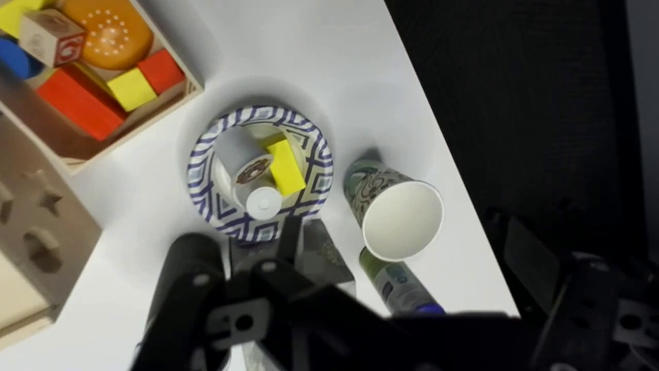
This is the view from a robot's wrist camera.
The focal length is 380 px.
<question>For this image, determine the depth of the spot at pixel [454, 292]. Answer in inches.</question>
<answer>23.2 inches</answer>
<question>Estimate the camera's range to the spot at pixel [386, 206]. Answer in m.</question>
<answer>0.398 meters</answer>
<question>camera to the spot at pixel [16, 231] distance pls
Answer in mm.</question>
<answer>280 millimeters</answer>
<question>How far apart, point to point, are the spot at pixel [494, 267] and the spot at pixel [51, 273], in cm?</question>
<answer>56.4 centimeters</answer>
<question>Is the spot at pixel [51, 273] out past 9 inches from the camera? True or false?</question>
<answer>true</answer>
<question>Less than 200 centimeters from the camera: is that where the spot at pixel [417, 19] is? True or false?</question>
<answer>true</answer>
